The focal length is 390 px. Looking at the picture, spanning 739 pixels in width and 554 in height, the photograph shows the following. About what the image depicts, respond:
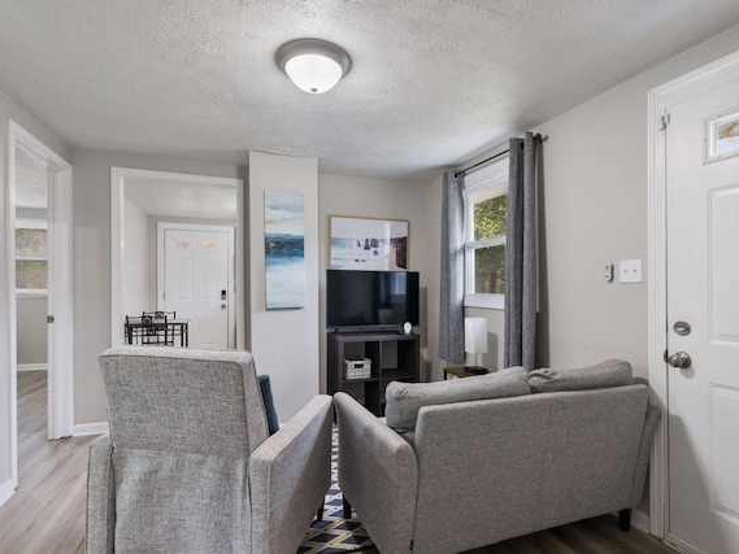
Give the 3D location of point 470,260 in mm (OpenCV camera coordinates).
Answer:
(941, -157, 3660)

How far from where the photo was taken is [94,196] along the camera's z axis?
3289 mm

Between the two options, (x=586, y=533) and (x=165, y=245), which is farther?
(x=165, y=245)

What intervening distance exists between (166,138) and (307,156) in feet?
3.61

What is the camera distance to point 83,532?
1.99 m

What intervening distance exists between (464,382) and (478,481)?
39 centimetres

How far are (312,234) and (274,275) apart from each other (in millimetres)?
510

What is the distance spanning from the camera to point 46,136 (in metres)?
2.78

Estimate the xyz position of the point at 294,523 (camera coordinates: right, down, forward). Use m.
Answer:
(-0.30, 0.99, 1.57)

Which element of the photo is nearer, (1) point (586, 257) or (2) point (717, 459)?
(2) point (717, 459)

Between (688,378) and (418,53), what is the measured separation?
6.57 feet

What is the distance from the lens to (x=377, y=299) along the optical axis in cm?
374

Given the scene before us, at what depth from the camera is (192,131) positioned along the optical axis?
2.87 meters

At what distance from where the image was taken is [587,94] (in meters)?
2.30

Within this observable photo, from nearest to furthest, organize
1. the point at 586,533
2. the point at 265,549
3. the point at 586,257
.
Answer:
the point at 265,549 → the point at 586,533 → the point at 586,257

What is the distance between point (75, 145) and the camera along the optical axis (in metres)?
3.20

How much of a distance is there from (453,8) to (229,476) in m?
2.01

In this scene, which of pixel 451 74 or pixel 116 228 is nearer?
pixel 451 74

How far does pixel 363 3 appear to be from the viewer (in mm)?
1548

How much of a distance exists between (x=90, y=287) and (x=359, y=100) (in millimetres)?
2717

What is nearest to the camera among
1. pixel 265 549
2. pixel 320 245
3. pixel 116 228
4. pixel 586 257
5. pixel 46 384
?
pixel 265 549

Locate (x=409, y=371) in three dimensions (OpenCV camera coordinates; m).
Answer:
(0.38, 0.90, 3.75)

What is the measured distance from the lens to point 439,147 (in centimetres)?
321
